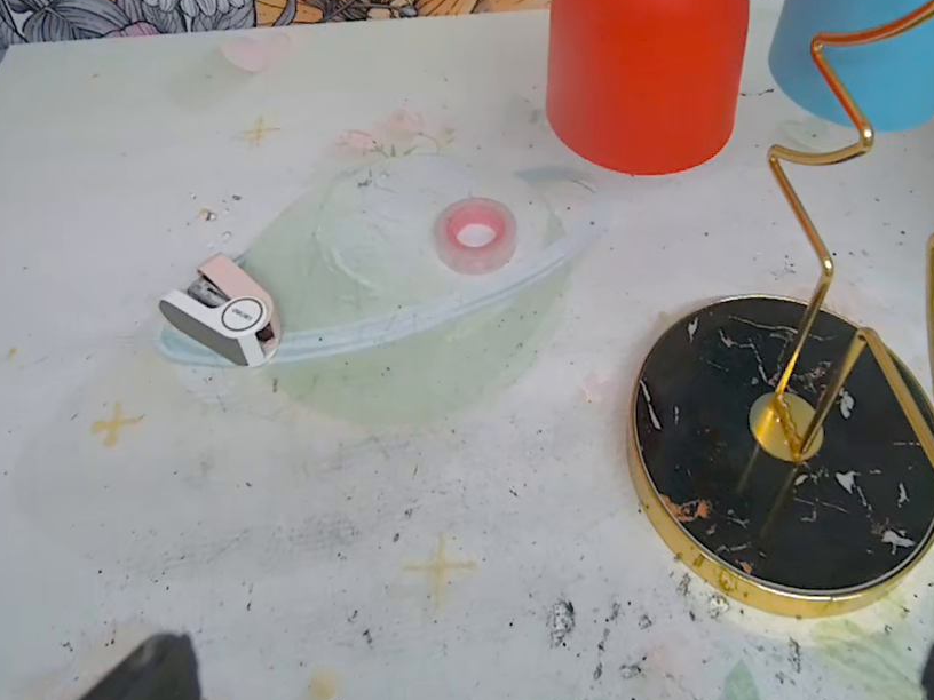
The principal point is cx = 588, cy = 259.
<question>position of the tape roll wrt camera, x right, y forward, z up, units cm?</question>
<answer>-5.5, 47.8, 0.6</answer>
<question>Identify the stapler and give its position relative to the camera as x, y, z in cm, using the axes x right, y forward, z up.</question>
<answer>-18.1, 40.6, -4.0</answer>
